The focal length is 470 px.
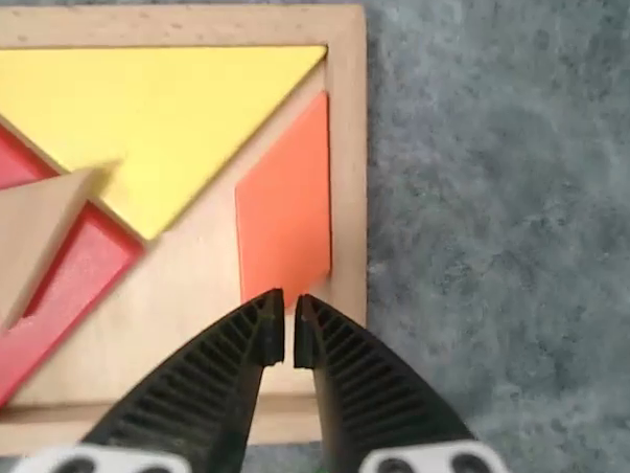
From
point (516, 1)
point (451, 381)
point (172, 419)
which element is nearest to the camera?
point (172, 419)

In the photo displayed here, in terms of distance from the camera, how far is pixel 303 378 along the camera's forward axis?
145mm

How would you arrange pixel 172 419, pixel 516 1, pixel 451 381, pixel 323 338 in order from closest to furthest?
pixel 172 419, pixel 323 338, pixel 516 1, pixel 451 381

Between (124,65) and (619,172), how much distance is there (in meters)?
0.140

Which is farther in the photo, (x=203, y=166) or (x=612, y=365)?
(x=612, y=365)

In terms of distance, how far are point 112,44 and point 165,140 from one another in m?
0.026

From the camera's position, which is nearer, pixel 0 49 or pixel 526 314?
pixel 0 49

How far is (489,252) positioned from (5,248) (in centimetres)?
13.4

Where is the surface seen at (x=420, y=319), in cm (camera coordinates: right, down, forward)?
(3.2, 2.5, 14.4)

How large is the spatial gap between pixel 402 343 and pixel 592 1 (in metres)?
0.111

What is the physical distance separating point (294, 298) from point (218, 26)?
0.241 ft

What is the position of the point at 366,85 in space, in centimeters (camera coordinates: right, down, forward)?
(1.4, -4.2, 13.0)

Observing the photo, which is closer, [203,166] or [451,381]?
[203,166]

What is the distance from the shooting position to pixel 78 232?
0.125m

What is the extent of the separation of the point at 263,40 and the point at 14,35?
61mm

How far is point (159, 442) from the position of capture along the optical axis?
77mm

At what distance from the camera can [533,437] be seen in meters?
0.153

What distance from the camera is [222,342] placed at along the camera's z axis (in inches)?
3.99

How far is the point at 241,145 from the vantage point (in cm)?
12.5

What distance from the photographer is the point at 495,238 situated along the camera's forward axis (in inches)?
5.51

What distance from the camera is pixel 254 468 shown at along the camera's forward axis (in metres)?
0.150

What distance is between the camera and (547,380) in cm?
14.9

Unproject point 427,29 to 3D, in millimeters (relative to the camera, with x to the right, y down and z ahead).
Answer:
(31, -56, 128)
